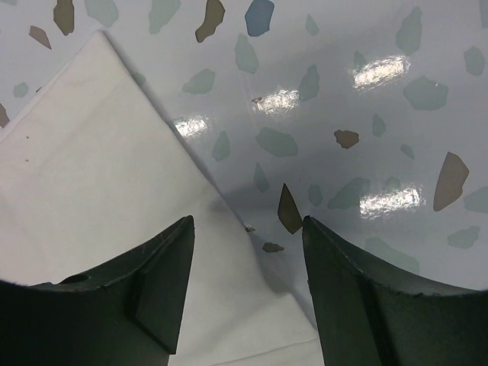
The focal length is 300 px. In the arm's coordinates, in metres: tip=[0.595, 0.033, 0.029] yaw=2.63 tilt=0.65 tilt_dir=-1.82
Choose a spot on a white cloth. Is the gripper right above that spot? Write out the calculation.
White cloth: at (97, 175)
Spot straight below the gripper: (251, 216)
Error right in the image ≈ -0.089 m
Error up in the image ≈ 0.019 m
Image right, in the arm's axes = (cos(yaw), sin(yaw)) = (cos(2.63), sin(2.63)) = (-0.872, 0.490)
Image up, in the arm's axes = (-sin(yaw), cos(yaw)) = (-0.490, -0.872)
Move = error right × image right + error up × image up = -0.089 × (-0.872, 0.490) + 0.019 × (-0.490, -0.872) = (0.068, -0.060) m
Goal = tip + move = (0.595, 0.033) + (0.068, -0.060) = (0.663, -0.027) m
Distance to move = √(0.068² + (-0.060)²) = 0.091 m
Lined up (within 0.02 m)? 0.091 ≥ 0.02, so no
